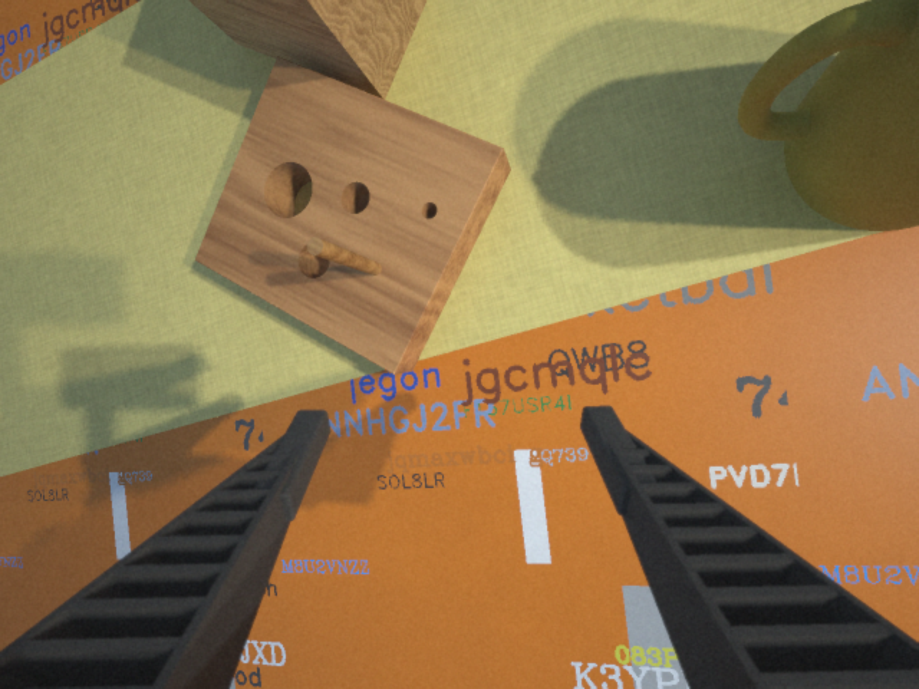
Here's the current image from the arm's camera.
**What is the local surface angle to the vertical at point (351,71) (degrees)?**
0 degrees

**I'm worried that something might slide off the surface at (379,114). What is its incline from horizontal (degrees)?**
0 degrees

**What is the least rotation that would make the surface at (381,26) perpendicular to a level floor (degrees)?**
0 degrees

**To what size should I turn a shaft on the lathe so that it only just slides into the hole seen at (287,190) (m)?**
0.03 m

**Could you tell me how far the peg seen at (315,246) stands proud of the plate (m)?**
0.05 m

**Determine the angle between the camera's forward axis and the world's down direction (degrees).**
15 degrees

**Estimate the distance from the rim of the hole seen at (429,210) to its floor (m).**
0.01 m

